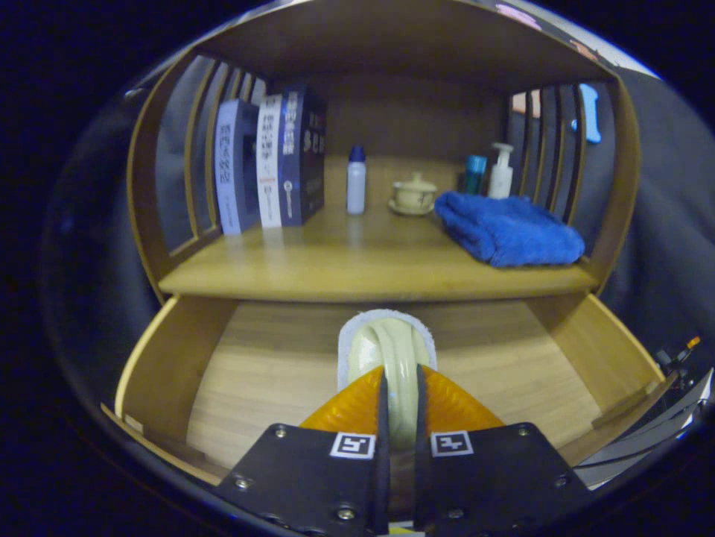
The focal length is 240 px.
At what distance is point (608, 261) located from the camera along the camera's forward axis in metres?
0.18

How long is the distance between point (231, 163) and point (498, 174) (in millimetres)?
461

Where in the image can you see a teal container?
(475, 174)

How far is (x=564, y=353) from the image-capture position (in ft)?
0.74

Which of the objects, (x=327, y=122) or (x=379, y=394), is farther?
(x=327, y=122)

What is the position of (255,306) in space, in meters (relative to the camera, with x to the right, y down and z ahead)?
(-0.160, 0.063, 0.350)

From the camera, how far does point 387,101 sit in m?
0.38

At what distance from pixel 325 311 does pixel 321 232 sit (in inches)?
5.00

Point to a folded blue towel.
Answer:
(511, 227)

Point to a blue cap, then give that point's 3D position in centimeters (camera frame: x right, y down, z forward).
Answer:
(357,154), at (-0.9, -21.6, 36.2)

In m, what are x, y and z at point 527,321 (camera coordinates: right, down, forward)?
(0.259, 0.093, 0.300)

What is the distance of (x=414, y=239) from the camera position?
0.31 m

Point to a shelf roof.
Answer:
[399,44]

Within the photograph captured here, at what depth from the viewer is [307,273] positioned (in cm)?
22.8

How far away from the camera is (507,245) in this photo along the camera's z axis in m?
0.22

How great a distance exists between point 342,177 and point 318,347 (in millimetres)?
369

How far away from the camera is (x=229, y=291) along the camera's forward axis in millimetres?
201

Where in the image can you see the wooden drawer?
[169,365]

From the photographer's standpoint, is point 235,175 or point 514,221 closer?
point 514,221

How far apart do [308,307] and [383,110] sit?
0.44 meters

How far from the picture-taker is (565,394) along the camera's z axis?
0.550ft

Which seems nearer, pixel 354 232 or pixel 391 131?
pixel 354 232

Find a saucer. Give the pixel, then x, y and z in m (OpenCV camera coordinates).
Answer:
(411, 212), at (0.089, -0.111, 0.397)
